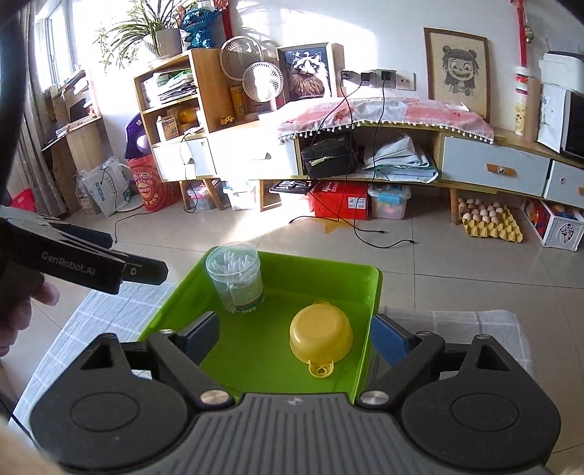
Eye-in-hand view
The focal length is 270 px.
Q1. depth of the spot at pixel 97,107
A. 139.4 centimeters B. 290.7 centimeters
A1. A

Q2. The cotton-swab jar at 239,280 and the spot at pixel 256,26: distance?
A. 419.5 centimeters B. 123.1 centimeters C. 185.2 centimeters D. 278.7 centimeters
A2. B

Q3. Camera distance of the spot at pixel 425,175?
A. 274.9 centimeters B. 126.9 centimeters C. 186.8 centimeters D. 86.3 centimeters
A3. D

